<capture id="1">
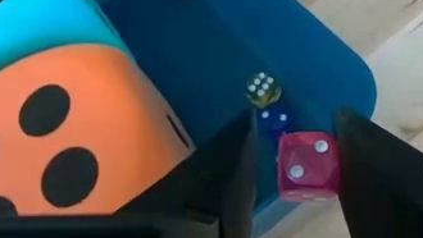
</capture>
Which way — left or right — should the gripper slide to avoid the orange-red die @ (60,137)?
Right.
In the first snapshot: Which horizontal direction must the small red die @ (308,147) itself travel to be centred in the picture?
Left.
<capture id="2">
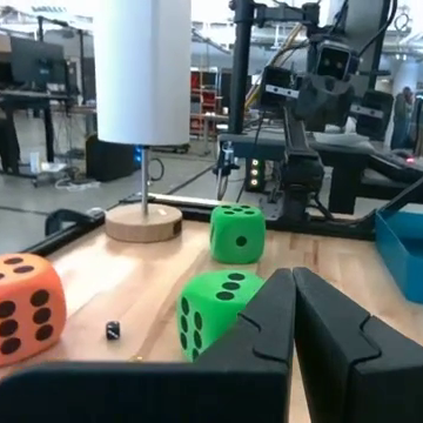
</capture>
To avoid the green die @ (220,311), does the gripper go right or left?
Right.
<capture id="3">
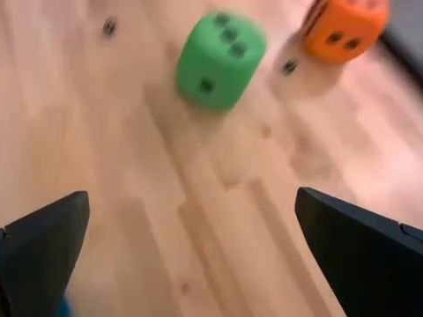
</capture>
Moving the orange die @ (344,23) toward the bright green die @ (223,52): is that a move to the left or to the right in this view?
Left.
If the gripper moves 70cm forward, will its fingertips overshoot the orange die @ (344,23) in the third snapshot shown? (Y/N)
Y.
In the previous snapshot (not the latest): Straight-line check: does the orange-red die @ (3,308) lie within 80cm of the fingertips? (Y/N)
Y.
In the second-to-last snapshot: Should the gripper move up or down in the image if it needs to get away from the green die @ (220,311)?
Up.
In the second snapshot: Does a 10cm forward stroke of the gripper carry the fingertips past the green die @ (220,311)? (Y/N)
N.
